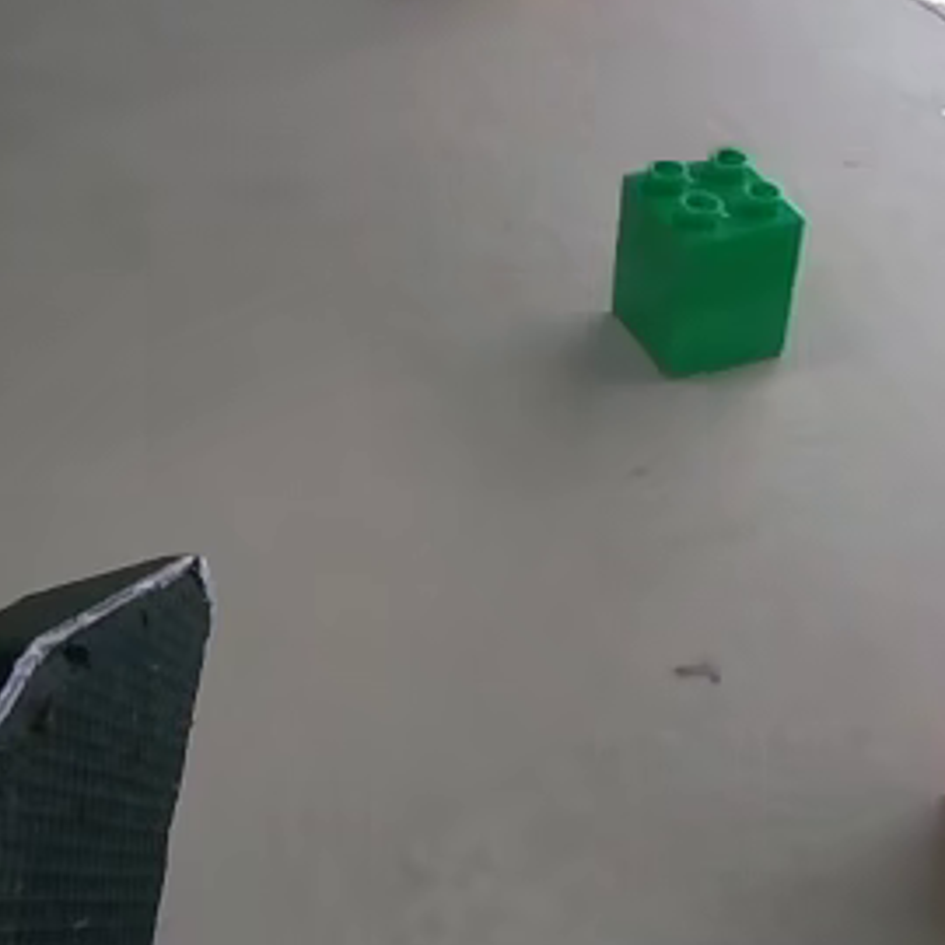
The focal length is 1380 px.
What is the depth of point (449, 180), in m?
0.36
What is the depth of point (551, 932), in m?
0.21
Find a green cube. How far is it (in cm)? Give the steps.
Position in the image: (708, 232)
Opposite edges: (698, 371), (718, 151)
Size in the image = sqrt((718 - 698)^2 + (371 - 151)^2) = 221 px
Real size: about 4.8 cm
Depth = focal length * real size / size in the image = 1380 * 4.8 / 221 = 30.0 cm
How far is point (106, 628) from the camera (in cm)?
8.3
